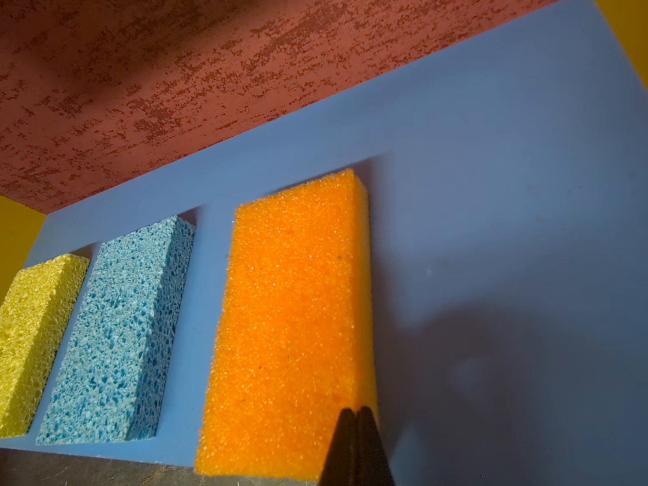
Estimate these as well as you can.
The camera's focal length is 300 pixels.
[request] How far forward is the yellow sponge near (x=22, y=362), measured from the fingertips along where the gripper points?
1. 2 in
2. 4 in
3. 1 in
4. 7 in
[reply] 2
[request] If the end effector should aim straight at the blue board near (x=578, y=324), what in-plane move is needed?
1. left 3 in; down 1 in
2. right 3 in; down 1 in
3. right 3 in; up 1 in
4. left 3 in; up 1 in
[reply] 3
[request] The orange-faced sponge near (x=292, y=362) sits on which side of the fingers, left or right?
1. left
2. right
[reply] 1
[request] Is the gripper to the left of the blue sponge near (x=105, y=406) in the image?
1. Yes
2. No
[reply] 2
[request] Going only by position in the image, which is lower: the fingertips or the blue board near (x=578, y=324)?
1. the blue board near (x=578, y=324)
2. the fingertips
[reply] 2
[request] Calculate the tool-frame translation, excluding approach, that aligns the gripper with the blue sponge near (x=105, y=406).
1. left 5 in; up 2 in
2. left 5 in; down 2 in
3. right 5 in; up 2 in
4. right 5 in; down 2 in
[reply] 2
